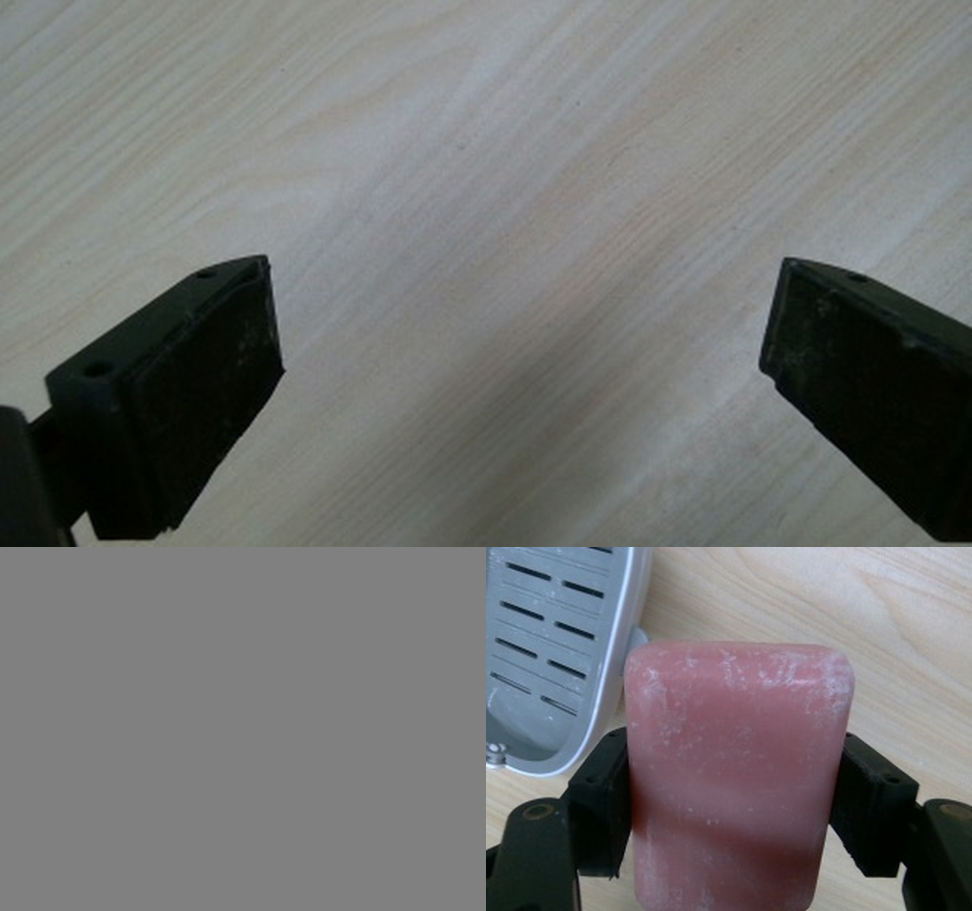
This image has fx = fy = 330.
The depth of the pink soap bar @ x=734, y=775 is 7.6 centimetres.
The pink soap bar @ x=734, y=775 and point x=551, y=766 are 9.5 centimetres apart.
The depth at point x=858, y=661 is 17.0 centimetres.
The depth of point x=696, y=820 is 8.0 centimetres.
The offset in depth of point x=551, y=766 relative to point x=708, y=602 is -2.9 centimetres.
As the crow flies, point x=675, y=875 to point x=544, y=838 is 3.7 centimetres.
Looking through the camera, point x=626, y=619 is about 11.6 centimetres away.
